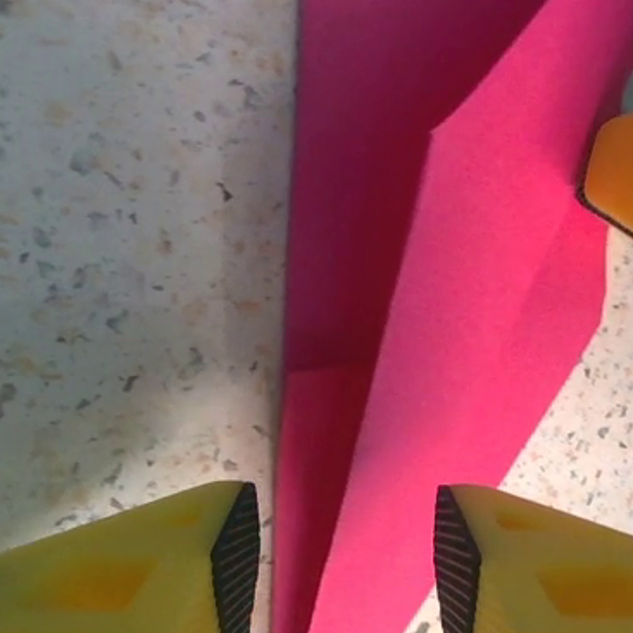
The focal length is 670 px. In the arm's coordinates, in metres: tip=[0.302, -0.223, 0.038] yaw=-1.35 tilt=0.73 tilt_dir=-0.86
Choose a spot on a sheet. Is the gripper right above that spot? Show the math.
Sheet: at (475, 287)
Spot straight below the gripper: (249, 449)
Error right in the picture ≈ 0.034 m
Error up in the picture ≈ 0.027 m
Picture right, in the arm's axes = (cos(yaw), sin(yaw)) = (cos(-1.35), sin(-1.35)) = (0.219, -0.976)
Picture up, in the arm's axes = (-sin(yaw), cos(yaw)) = (0.976, 0.219)
Move = error right · picture right + error up · picture up = 0.034 · (0.219, -0.976) + 0.027 · (0.976, 0.219) = (0.034, -0.027) m
New position = tip + move = (0.302, -0.223) + (0.034, -0.027) = (0.336, -0.250) m
Length of the move = √(0.034² + (-0.027)²) = 0.043 m
Lined up (within 0.02 m)? 0.043 ≥ 0.02, so no
